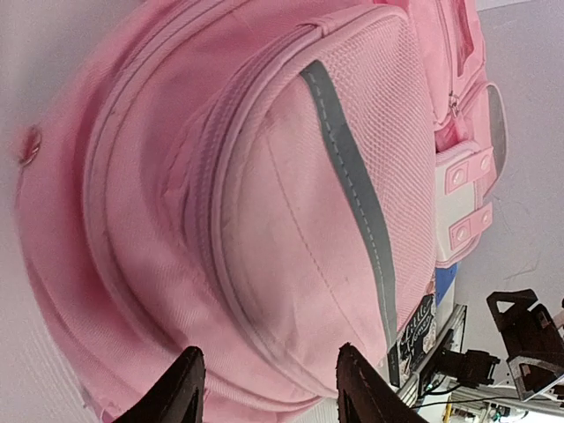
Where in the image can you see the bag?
(264, 194)

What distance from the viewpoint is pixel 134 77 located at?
0.15 meters

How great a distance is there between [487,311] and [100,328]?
2.831ft

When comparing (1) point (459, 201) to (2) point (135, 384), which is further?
(1) point (459, 201)

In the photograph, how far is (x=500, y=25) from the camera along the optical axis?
0.45 m

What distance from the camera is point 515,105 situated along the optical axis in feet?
1.60

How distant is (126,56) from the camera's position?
6.23 inches

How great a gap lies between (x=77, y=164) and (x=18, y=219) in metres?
0.05

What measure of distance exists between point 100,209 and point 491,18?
79.0 centimetres

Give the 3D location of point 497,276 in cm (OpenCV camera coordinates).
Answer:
(56.8, 17.9, 60.5)

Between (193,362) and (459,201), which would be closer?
(193,362)

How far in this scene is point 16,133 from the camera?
13.1cm

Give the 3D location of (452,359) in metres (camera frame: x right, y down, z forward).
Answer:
(0.413, 0.355, 0.550)

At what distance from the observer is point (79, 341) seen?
14.9 centimetres

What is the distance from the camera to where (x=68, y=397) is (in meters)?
0.15

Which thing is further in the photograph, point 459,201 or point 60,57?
point 459,201

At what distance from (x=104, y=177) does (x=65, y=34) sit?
11.0 cm

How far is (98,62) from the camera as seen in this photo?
0.16 m
